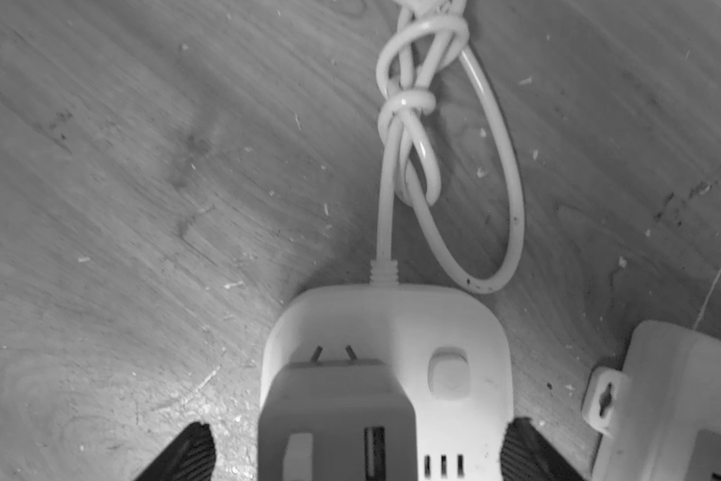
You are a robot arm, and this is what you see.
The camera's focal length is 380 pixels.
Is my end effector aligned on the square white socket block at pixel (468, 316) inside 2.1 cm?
No
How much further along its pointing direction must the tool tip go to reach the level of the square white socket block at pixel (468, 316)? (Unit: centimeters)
Around 5.5 cm to go.
